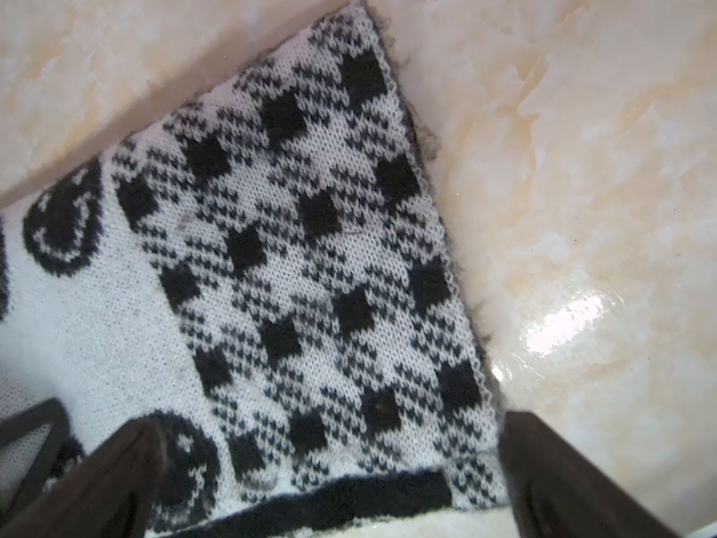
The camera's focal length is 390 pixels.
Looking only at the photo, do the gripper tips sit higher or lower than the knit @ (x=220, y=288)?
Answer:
lower
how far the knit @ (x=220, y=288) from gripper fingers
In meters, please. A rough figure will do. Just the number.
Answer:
0.12
